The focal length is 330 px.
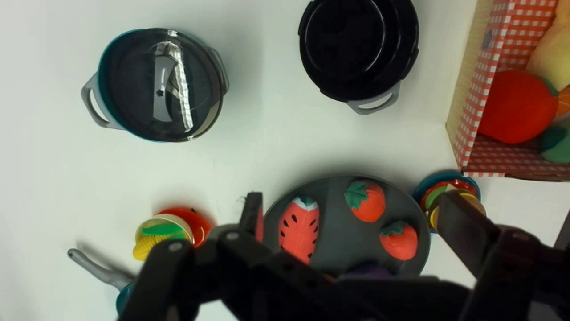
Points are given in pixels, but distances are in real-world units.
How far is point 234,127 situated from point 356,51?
17.8 centimetres

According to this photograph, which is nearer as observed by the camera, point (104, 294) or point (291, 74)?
point (291, 74)

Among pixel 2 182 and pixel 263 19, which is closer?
pixel 263 19

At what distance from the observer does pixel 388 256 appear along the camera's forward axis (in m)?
0.493

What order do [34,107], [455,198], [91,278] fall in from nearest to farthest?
[455,198] < [34,107] < [91,278]

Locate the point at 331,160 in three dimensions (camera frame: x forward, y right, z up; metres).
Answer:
(0.446, 0.062, 0.002)

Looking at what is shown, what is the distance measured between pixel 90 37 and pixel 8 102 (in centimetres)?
14.3

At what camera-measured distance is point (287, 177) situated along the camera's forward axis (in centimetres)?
45.7

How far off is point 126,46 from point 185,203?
237 millimetres

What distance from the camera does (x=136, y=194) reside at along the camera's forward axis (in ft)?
1.531

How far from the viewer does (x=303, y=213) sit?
0.413 meters

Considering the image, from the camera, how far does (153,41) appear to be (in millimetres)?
302

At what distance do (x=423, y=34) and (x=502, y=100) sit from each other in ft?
0.375

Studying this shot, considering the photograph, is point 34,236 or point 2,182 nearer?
point 2,182

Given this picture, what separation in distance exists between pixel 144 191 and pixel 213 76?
235mm

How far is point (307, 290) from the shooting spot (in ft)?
0.273

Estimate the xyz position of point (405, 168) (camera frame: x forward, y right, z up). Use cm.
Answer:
(45.1, 16.5, -1.0)

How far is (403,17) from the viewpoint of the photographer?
0.322m

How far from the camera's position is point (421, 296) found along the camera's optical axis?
8.9 cm

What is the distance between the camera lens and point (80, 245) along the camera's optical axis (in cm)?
50.2

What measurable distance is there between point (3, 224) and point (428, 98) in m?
0.628

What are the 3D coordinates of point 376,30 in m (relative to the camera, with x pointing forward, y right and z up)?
(0.374, 0.103, 0.150)

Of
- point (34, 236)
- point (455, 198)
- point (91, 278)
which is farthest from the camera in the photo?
point (91, 278)
